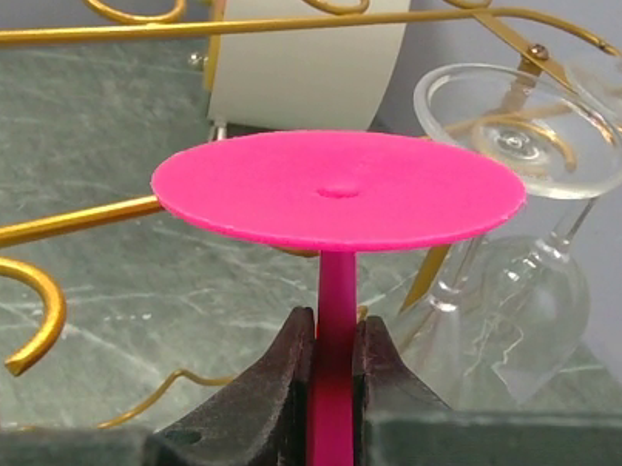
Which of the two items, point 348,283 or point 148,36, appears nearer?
point 348,283

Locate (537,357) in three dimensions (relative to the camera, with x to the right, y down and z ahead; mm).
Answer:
(111, 61, 287)

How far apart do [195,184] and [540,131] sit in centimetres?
11.9

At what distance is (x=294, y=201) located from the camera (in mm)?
118

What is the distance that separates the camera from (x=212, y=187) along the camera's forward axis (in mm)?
125

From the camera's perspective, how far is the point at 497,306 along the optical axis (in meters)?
0.283

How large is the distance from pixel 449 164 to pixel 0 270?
96 mm

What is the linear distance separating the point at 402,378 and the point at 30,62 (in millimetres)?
735

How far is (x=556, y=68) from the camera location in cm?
24.8

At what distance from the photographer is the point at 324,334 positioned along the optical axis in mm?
126

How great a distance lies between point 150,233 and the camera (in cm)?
58.0

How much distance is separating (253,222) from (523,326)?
21.3 centimetres

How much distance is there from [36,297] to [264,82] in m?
0.275

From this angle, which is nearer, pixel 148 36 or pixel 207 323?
pixel 148 36

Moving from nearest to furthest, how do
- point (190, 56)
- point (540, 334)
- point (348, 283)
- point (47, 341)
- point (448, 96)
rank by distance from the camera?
point (47, 341), point (348, 283), point (448, 96), point (540, 334), point (190, 56)

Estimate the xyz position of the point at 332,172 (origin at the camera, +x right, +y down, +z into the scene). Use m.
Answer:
(0.005, -0.013, 0.136)

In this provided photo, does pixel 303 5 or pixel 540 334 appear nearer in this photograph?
pixel 540 334

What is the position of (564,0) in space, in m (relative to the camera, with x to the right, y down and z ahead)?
(0.227, -0.209, 0.530)

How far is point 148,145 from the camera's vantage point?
2.183 ft

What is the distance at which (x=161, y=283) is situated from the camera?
21.37 inches

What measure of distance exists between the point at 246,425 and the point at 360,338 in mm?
46

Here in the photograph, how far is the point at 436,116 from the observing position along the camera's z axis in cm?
18.5

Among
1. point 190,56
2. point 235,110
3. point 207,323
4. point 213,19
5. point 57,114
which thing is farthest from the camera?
point 190,56
